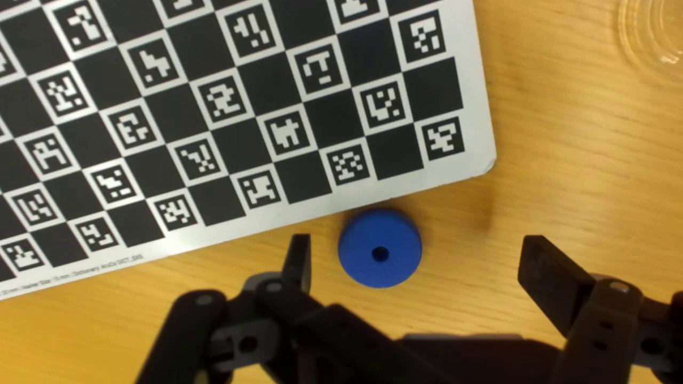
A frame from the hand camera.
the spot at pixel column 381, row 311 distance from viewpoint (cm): 19.6
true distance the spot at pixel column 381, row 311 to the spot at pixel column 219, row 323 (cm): 11.0
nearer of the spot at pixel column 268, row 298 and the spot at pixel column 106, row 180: spot at pixel column 268, row 298
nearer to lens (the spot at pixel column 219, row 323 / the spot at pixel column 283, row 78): spot at pixel column 219, row 323
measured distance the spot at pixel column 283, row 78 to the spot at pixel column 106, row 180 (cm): 8.9
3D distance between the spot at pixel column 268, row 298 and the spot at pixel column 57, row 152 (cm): 12.3
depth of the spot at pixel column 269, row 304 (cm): 10.7
